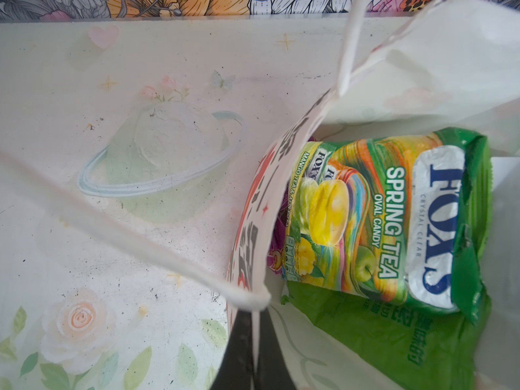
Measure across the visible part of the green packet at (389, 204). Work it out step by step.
True size ≈ 11.4 cm
Opposite edges: (373, 299), (402, 136)
Size in the image = sqrt((402 - 373)^2 + (299 - 136)^2) = 166 px
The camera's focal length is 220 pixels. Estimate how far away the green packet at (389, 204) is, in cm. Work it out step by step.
Depth = focal length * true size / size in the image = 220 * 11.4 / 166 = 15.1 cm
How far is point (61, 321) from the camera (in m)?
0.302
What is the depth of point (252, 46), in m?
0.414
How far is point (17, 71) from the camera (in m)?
0.376
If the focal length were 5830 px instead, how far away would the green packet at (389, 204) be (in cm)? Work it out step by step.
Depth = focal length * true size / size in the image = 5830 * 11.4 / 166 = 400.4 cm
